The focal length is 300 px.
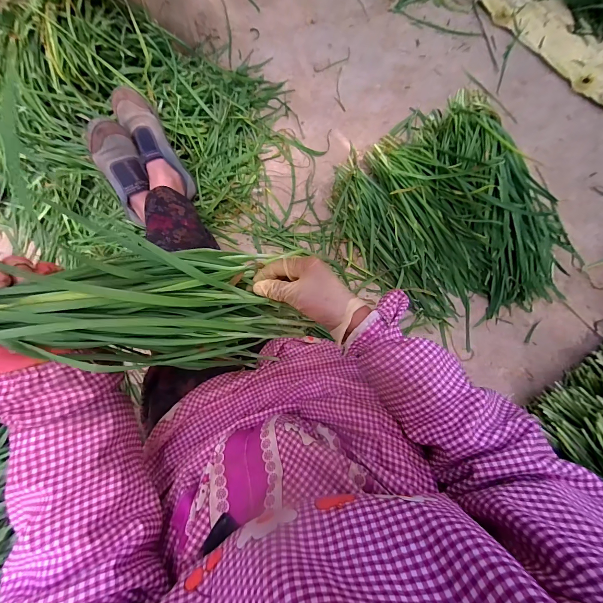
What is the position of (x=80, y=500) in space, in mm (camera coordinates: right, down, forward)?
(-189, 170, 255)

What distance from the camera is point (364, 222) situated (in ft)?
2.263

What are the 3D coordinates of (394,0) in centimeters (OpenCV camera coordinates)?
(27.7, -90.3, 89.3)

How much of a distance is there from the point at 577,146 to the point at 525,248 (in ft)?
1.341

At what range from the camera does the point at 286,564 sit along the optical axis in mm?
176

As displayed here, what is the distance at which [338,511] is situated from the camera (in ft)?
0.735

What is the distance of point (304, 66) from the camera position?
2.802ft

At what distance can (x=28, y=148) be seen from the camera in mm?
662

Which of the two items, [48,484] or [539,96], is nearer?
[48,484]

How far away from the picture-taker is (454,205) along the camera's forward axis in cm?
68.5

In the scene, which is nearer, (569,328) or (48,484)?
(48,484)

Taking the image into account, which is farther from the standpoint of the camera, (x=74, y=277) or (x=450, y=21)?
(x=450, y=21)

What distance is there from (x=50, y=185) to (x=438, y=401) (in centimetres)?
91.4

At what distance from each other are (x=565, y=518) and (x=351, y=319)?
0.700 ft

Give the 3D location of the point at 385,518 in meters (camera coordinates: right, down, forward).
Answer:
(0.059, 0.153, 0.210)

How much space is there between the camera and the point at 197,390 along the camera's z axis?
416 mm

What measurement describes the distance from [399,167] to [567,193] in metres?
0.441

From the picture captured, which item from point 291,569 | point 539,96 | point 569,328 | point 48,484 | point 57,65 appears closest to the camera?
point 291,569

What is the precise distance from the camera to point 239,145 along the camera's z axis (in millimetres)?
769

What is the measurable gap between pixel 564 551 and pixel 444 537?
6.9cm

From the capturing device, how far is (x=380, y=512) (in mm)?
216

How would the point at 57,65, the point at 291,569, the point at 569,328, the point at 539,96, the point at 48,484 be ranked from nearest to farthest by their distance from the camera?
the point at 291,569
the point at 48,484
the point at 57,65
the point at 569,328
the point at 539,96

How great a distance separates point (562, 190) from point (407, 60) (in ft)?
1.789
